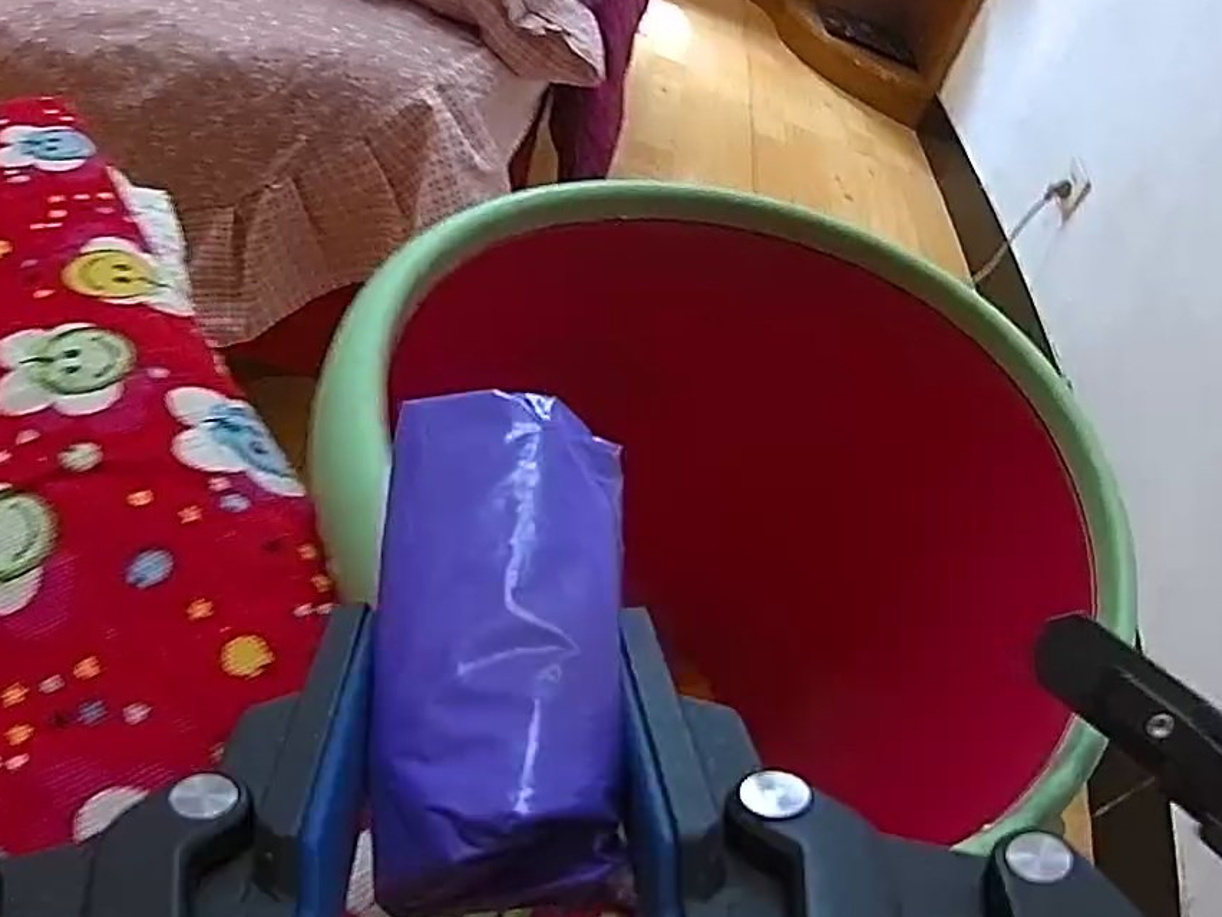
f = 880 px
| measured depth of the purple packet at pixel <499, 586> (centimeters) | 10 |
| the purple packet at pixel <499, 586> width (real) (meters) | 0.03 |
